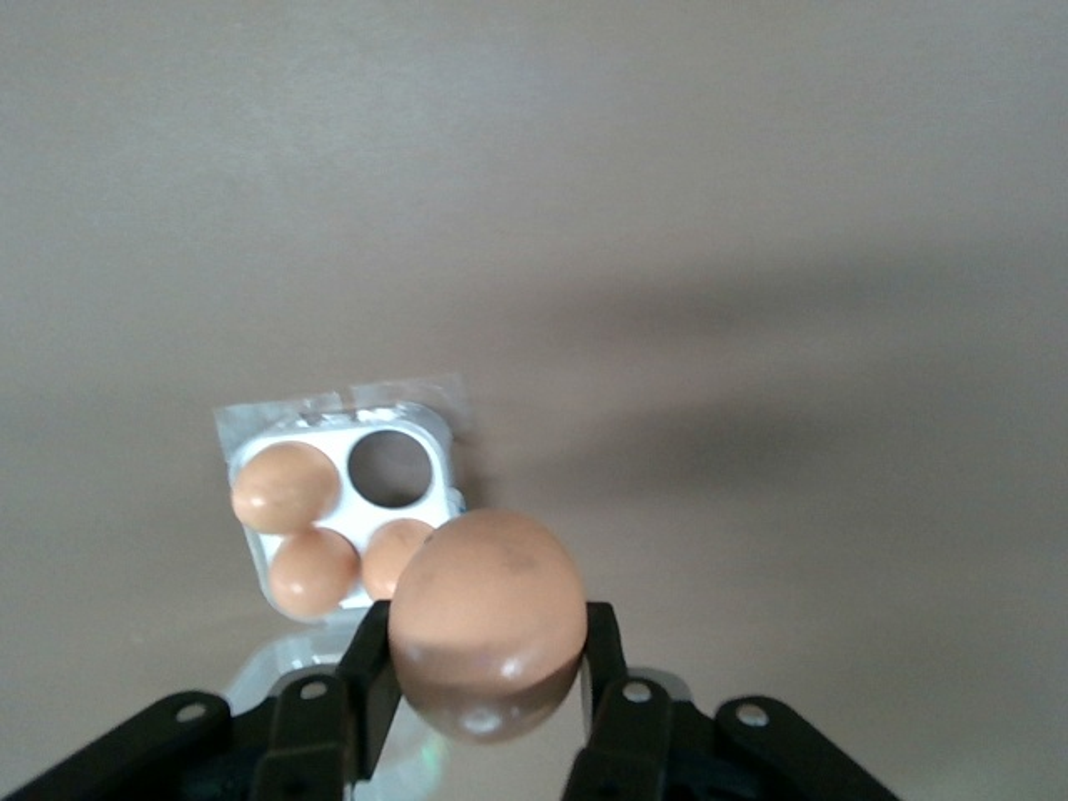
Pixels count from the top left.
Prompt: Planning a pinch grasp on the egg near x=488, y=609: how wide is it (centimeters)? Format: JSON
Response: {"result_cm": 4.3}

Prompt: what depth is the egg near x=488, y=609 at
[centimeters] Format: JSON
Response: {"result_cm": 13.5}

